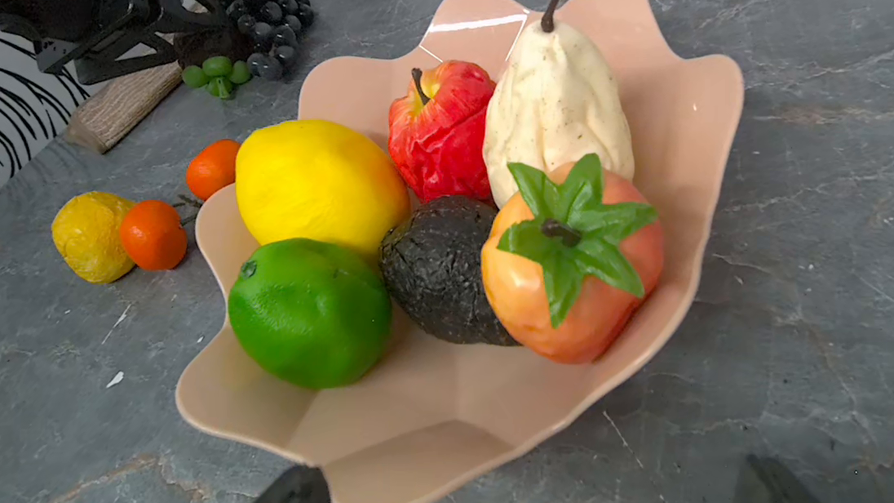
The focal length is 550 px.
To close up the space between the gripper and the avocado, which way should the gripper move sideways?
left
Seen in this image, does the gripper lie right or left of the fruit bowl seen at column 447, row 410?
right
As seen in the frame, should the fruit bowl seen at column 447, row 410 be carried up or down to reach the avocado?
up
